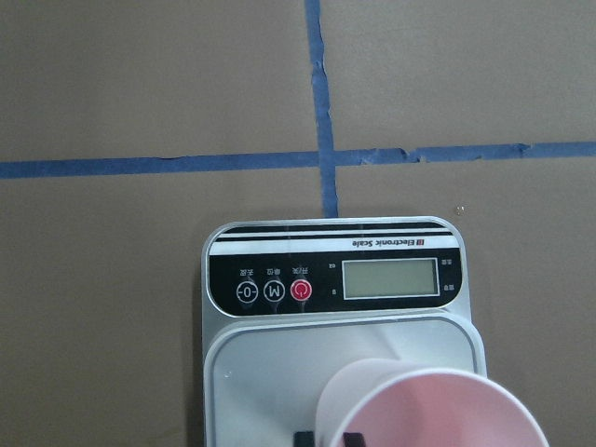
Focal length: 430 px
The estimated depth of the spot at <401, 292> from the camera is 242mm.
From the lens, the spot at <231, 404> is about 223mm away.
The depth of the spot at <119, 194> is 254mm.
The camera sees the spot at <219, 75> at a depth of 269mm.
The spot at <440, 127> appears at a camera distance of 279mm.
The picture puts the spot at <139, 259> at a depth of 251mm.
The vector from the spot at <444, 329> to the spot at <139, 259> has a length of 177mm.
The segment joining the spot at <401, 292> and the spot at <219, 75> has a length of 171mm.
